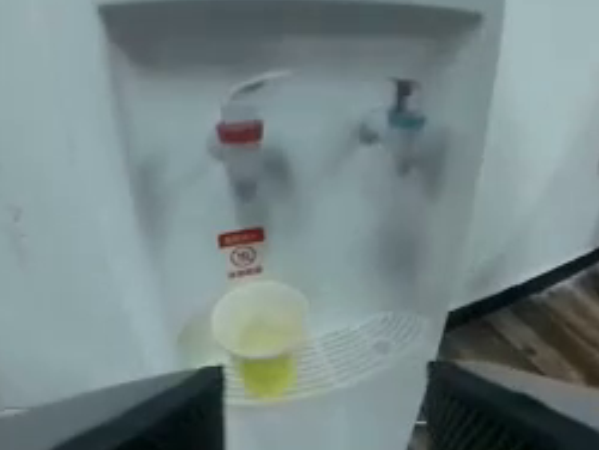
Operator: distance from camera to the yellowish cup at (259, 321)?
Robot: ~28.0cm
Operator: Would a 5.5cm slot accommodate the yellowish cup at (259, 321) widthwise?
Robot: no
